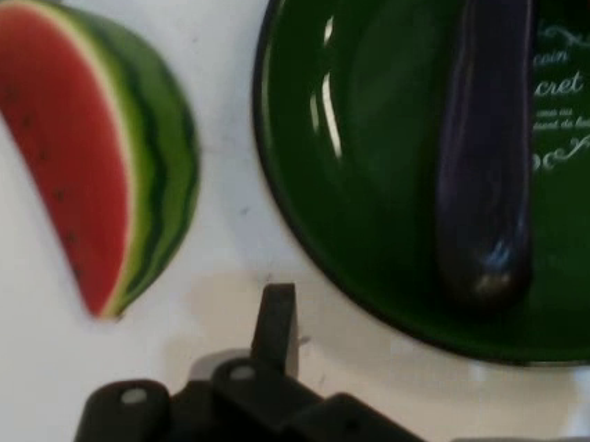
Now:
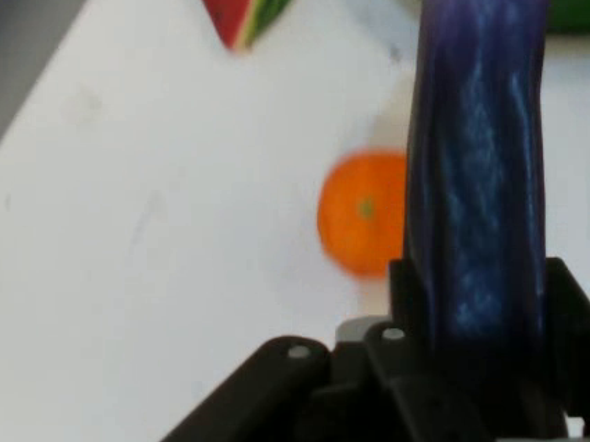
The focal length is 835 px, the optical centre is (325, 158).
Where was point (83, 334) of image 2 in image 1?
out of view
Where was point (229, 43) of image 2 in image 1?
[93, 310]
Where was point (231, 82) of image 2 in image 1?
[97, 353]
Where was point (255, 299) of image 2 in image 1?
out of view
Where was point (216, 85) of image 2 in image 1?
[78, 355]
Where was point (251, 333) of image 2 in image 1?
out of view
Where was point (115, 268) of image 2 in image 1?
out of view
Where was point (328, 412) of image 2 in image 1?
moved
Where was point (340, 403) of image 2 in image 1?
moved
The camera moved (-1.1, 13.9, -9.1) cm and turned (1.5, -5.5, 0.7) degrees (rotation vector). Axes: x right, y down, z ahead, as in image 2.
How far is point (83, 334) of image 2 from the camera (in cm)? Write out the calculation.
Same point in image 1: out of view, so can't triangulate
Estimated depth ≈ 45.5 cm
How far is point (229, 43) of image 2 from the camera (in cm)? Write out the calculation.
Same point in image 1: (93, 310)
Lens distortion: small
With the camera's turn undone = (93, 310) rotated by (-1.5, 5.5, -0.7) degrees = (178, 331)
Parallax in y = 331 − 43 = 288 px
Pixels from centre = 331 − 158 = 173 px
Depth = (focal length × move down − pixels from centre × move ahead) / parallax = (835 × 13.9 − 173 × (-9.1)) / 288 = (11606.5 − (-1574.3)) / 288 = 13180.8 / 288 = 45.8 cm
